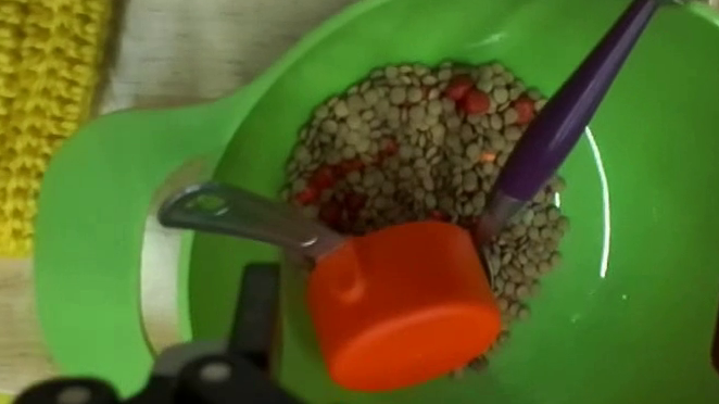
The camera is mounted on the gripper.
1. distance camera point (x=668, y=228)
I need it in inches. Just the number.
11.2
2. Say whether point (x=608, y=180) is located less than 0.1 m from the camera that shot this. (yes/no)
no
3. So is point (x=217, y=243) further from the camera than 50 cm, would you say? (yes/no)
no
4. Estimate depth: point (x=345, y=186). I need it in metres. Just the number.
0.282
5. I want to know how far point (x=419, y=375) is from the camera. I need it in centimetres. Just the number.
27.2
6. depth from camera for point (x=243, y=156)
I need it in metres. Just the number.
0.238
